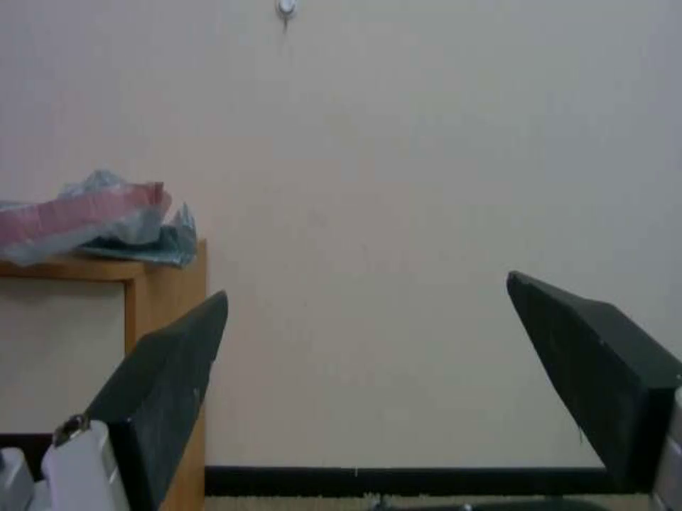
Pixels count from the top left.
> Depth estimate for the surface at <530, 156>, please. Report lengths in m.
0.831 m
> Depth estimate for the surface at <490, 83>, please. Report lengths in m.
0.797 m
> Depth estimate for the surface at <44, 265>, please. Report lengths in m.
0.405 m
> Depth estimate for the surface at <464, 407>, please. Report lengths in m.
0.904 m
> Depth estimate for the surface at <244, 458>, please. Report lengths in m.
0.854 m
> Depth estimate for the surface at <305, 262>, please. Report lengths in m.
0.805 m
